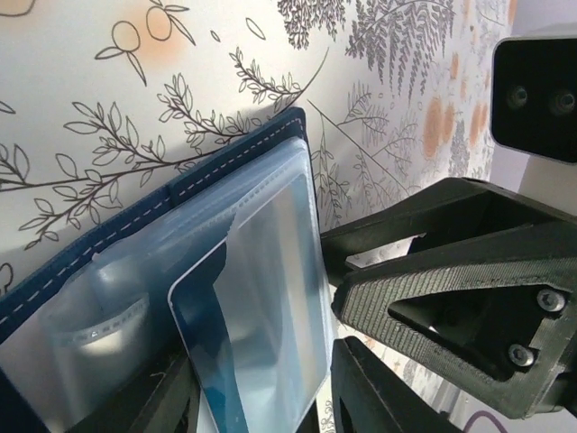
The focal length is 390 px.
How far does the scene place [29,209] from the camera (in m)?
0.064

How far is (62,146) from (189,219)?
0.099 feet

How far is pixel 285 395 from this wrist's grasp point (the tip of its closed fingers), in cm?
3.4

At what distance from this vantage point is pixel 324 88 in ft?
0.461

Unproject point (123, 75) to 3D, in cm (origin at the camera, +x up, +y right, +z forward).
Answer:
(2.8, -3.3, 7.5)

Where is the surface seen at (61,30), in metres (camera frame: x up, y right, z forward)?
(0.032, -0.039, 0.064)

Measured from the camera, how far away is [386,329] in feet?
0.408

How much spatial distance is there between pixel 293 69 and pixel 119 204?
7.2 centimetres

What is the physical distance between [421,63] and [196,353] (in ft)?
0.669

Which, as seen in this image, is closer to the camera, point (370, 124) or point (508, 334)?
point (508, 334)

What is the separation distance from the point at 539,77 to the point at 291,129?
9.1 centimetres

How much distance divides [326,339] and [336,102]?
89 mm

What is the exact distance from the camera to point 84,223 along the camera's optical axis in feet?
0.241

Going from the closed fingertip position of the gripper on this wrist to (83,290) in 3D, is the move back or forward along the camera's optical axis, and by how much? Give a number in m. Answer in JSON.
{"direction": "back", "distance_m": 0.024}

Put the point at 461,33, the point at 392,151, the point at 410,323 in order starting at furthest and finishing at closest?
the point at 461,33 → the point at 392,151 → the point at 410,323

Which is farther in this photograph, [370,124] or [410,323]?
[370,124]

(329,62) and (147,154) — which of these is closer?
(147,154)

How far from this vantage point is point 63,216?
0.070m

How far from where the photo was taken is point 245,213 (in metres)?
0.098

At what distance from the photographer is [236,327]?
0.098 metres

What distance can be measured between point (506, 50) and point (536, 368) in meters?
0.112

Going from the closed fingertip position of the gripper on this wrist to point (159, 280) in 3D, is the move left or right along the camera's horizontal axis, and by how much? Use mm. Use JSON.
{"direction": "left", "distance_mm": 22}

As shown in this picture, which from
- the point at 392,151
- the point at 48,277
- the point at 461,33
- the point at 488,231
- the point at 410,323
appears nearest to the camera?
the point at 48,277

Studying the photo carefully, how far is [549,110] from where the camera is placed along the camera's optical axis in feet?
0.468

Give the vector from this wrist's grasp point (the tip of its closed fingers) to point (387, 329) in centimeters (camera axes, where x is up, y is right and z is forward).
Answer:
(-0.1, 3.6, 2.9)

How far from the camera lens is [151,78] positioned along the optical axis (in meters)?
0.081

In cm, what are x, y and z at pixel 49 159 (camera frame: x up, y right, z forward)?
(1.0, -4.2, 6.6)
